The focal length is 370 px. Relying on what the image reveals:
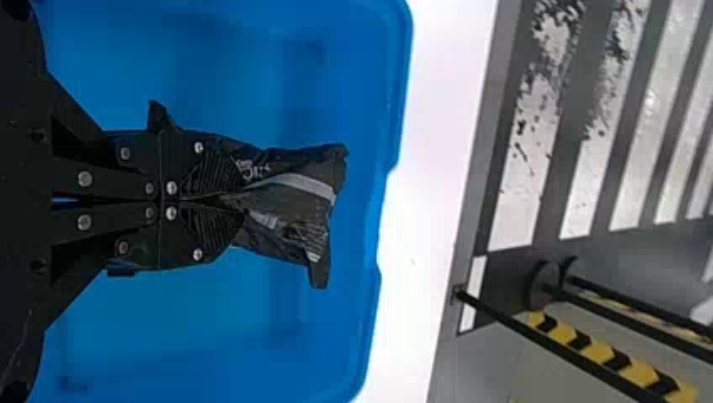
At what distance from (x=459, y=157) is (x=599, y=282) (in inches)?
120.75

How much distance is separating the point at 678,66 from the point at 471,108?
329.0 centimetres

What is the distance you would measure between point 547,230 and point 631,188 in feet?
3.78

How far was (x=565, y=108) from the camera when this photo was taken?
194.2cm

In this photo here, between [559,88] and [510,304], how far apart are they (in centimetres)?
122.9

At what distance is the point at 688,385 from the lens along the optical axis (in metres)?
1.71

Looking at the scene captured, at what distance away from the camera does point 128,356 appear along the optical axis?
263 millimetres

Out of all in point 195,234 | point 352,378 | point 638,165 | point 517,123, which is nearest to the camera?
point 195,234

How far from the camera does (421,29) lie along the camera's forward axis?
344mm

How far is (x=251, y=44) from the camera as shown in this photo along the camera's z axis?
25.9 cm

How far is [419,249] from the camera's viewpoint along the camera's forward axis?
1.372 feet

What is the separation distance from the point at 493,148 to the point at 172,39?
1.63 m

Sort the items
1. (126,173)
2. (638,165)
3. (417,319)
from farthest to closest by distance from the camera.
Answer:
(638,165) > (417,319) > (126,173)

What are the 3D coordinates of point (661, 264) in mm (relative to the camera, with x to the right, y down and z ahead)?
(3078, 652, 3640)

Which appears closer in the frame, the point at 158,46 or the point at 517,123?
the point at 158,46

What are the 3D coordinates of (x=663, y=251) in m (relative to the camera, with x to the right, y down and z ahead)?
(3.033, 0.505, 3.567)

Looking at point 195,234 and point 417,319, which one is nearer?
point 195,234

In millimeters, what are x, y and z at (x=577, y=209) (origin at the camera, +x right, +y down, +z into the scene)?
(1411, 57, 2312)

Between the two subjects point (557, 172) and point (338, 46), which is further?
point (557, 172)

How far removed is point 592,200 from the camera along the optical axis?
2406 mm

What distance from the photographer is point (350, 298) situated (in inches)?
11.73

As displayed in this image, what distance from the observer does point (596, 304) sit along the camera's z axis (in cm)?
196.3

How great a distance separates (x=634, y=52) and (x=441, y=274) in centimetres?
260.0
